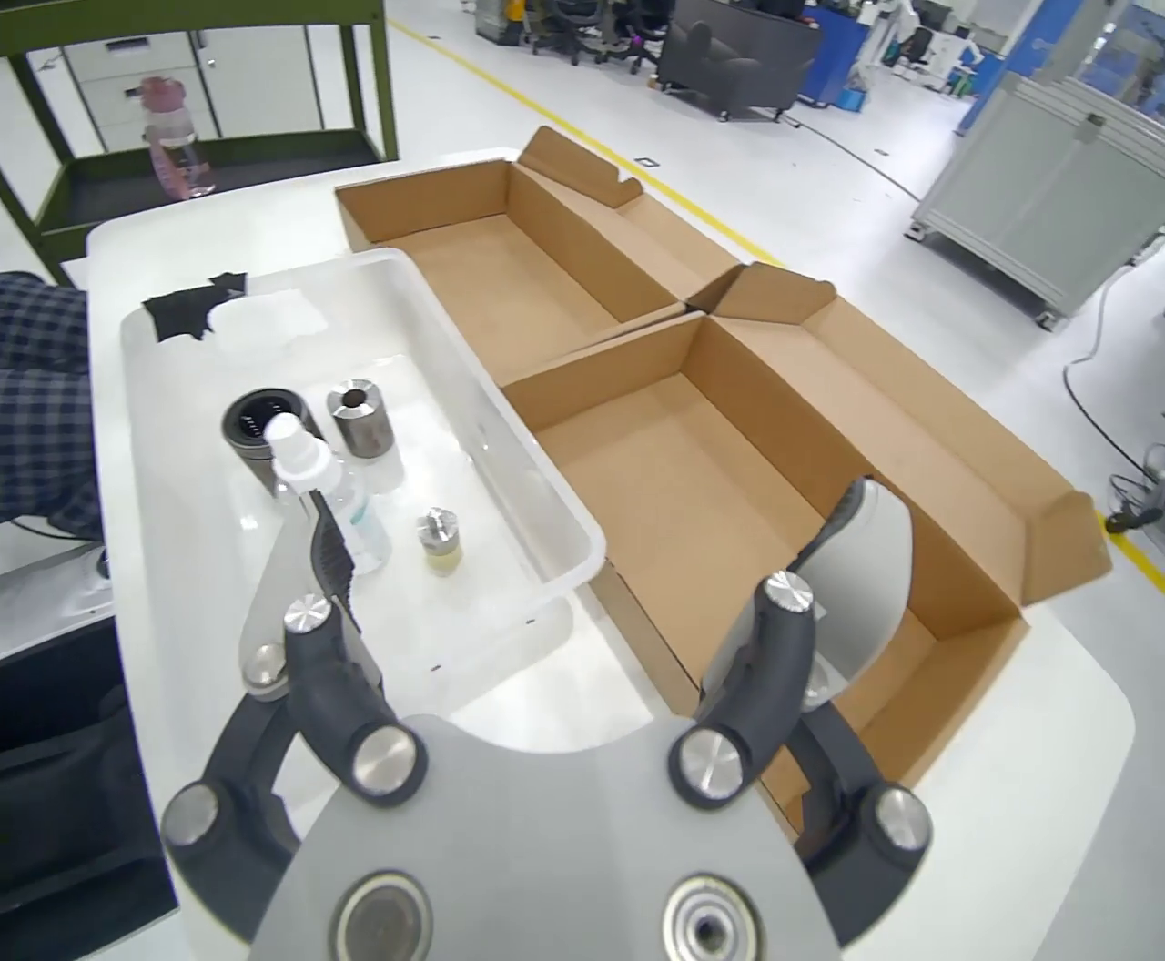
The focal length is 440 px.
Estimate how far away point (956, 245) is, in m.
2.256
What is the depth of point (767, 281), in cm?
40.6
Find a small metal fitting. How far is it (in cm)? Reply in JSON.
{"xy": [439, 537], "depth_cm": 26.9}
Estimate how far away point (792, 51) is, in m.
2.678
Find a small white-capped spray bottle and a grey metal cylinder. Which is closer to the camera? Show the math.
Small white-capped spray bottle: pixel (314, 474), depth ≈ 20.5 cm
Grey metal cylinder: pixel (361, 419), depth ≈ 30.9 cm
Depths: 20.5 < 30.9
Closer to the camera: small white-capped spray bottle
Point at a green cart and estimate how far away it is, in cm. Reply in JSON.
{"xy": [217, 158], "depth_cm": 93.1}
